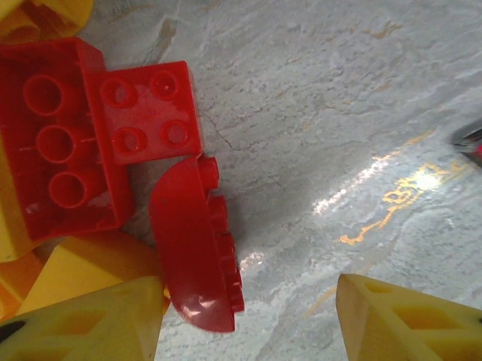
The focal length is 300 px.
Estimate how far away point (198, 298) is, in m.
0.100
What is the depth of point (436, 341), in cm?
5.6
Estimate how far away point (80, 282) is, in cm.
9.7
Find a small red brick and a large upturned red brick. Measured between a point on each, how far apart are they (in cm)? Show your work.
Small red brick: at (147, 113), depth ≈ 10.0 cm
Large upturned red brick: at (60, 165), depth ≈ 10.6 cm
Difference in the image plane ≈ 3.8 cm
Depth difference = 10.6 − 10.0 = 0.6 cm
Straight-line distance = √(difference in the image plane² + depth difference²) = √(3.8² + 0.6²) = 3.8 cm
